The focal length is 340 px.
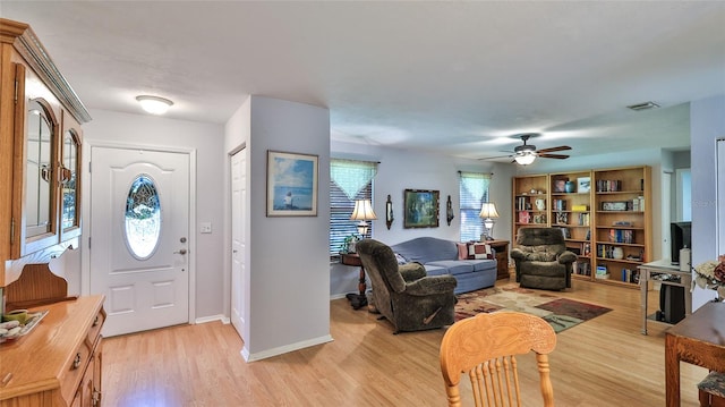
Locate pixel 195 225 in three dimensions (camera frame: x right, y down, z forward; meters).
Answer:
(-1.94, 0.25, 3.96)

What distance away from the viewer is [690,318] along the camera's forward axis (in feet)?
6.61

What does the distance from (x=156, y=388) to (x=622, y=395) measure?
345 centimetres

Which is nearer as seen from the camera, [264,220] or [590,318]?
[264,220]

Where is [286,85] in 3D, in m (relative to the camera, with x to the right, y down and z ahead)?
(-0.64, -0.99, 2.86)

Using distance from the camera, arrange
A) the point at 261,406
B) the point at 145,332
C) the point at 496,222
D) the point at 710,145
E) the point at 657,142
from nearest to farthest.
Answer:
1. the point at 261,406
2. the point at 710,145
3. the point at 145,332
4. the point at 657,142
5. the point at 496,222

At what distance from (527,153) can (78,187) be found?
467 centimetres

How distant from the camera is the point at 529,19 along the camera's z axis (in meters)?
1.83

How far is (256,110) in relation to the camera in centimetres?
313

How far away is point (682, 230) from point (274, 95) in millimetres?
4323

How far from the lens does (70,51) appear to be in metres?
2.21

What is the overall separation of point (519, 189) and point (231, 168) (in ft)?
21.0

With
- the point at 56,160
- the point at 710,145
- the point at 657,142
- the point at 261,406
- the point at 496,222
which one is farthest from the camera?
the point at 496,222

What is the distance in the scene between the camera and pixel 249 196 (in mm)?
3111

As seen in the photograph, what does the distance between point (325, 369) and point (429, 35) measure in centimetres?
264

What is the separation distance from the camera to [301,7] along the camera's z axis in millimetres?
1718

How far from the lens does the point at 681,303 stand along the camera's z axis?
366cm

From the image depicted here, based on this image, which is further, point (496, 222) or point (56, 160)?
point (496, 222)

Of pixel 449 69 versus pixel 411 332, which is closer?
pixel 449 69

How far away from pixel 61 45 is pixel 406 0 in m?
2.13

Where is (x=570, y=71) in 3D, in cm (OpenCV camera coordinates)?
(154, -97, 253)

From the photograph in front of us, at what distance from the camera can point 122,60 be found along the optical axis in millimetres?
2352

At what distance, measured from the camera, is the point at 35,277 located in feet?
6.39
